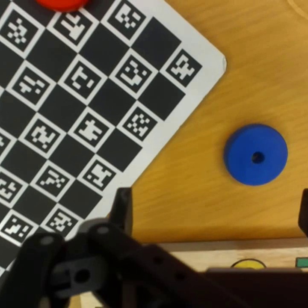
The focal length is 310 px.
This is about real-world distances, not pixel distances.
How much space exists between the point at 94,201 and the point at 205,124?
8.3 cm

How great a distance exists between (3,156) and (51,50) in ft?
0.220

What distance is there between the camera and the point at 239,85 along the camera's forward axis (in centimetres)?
18.6

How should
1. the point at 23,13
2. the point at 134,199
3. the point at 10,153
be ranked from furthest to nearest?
the point at 134,199 → the point at 10,153 → the point at 23,13

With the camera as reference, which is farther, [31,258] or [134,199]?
[134,199]

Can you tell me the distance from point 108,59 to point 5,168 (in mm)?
88

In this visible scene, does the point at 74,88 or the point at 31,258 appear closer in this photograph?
the point at 31,258

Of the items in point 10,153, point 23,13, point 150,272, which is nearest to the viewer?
point 150,272

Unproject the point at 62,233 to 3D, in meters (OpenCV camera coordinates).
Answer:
(-0.059, 0.051, 0.201)

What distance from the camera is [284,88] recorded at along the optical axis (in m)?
0.187

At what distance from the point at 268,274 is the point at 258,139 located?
105mm

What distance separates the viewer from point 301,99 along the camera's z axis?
0.189 m

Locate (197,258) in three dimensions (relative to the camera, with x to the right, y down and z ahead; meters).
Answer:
(0.028, 0.068, 0.202)

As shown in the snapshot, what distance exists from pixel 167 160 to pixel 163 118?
29 mm

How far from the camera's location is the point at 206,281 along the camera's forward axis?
0.265ft

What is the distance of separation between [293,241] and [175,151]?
10.0 cm

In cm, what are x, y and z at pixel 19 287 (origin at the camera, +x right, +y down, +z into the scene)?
(-3.7, 3.7, 8.7)

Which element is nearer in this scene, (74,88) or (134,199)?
(74,88)

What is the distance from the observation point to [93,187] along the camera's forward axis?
0.194 metres

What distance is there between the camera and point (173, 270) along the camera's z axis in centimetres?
8.6

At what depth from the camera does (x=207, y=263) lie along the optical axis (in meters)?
0.203

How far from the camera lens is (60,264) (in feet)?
0.332

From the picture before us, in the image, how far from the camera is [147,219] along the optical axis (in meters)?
0.208
